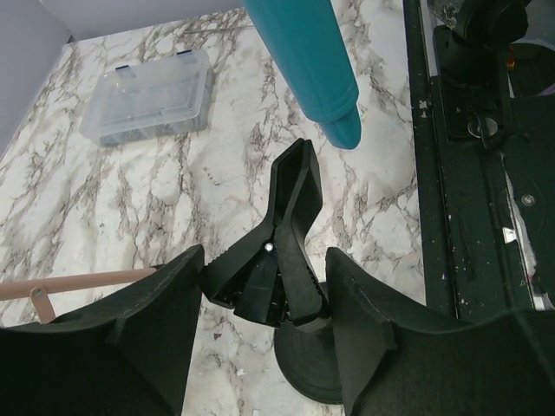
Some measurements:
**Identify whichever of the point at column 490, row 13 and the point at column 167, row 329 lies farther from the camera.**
the point at column 490, row 13

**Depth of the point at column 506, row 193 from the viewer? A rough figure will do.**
35 centimeters

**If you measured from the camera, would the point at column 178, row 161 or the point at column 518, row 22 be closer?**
the point at column 518, row 22

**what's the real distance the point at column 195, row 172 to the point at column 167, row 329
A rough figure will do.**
40 centimeters

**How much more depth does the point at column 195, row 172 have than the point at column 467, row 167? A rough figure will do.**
10 centimeters

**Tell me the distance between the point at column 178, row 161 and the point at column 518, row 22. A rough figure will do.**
43 centimeters

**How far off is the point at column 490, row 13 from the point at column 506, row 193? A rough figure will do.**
17 centimeters

